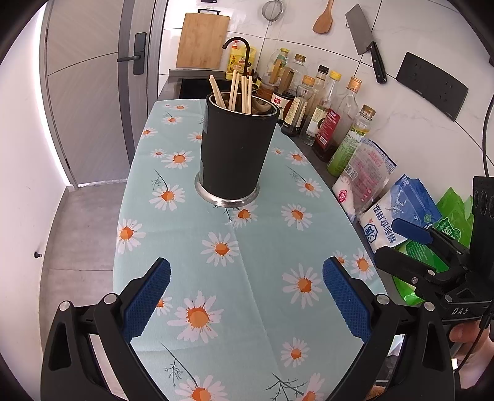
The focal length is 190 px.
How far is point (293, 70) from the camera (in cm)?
48.0
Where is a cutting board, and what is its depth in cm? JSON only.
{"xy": [204, 46], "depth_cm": 77.6}
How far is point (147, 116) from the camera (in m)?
1.05
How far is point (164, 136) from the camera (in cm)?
42.7
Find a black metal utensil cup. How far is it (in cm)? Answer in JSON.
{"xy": [235, 139], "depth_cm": 23.7}
